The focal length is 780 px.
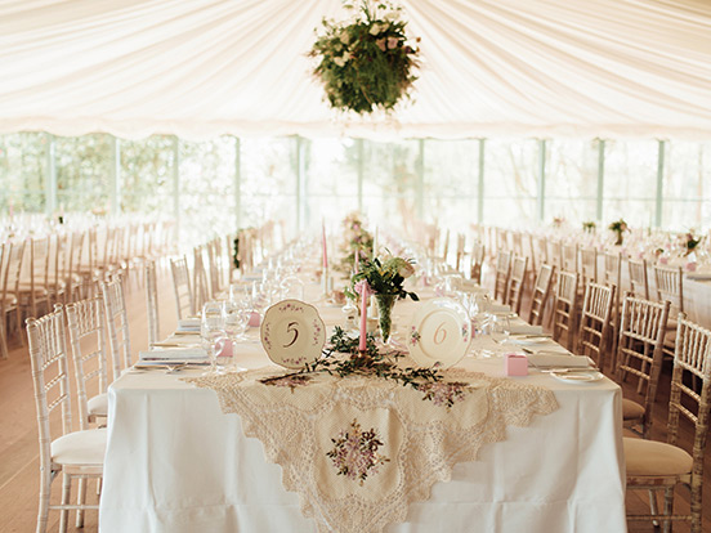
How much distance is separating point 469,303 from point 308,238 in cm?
615

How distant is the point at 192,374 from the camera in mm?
2871

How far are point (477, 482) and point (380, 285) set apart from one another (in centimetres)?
85

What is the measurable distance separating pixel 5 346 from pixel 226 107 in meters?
5.92

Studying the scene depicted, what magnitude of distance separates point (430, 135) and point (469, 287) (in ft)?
25.9

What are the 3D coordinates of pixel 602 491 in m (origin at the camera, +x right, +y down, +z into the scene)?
(0.84, 0.76, 2.65)

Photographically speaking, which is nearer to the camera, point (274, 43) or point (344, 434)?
point (344, 434)

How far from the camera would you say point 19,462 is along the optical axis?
162 inches

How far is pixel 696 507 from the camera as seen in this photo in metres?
2.94

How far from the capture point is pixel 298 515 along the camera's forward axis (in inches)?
105

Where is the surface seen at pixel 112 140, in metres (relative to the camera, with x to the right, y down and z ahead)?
(-4.62, -2.39, 14.91)

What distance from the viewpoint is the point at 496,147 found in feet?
50.1

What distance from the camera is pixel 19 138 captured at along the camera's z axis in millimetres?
14489

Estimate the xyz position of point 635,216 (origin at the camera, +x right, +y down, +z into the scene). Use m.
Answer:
(5.54, -0.98, 15.47)

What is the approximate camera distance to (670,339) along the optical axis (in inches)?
217

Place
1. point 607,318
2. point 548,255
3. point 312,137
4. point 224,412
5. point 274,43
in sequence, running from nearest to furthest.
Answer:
point 224,412 → point 607,318 → point 274,43 → point 548,255 → point 312,137

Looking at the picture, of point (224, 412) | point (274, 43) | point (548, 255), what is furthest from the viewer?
point (548, 255)

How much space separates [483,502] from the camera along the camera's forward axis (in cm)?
268

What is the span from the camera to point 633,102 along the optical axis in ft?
32.8

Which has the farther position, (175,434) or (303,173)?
(303,173)

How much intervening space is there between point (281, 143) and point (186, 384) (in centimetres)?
1276

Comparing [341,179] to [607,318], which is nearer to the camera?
[607,318]

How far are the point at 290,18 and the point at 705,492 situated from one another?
499 cm
